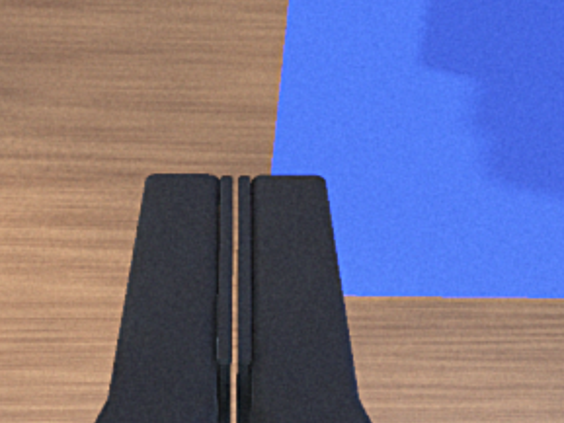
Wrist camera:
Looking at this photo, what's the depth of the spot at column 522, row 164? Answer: Roughly 20.8 cm
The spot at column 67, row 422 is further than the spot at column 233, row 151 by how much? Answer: Roughly 8.3 cm
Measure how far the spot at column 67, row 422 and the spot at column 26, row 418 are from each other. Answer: Roughly 1.0 cm
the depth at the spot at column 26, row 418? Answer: Roughly 28.3 cm
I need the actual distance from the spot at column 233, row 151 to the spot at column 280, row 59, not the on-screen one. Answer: Roughly 2.5 cm
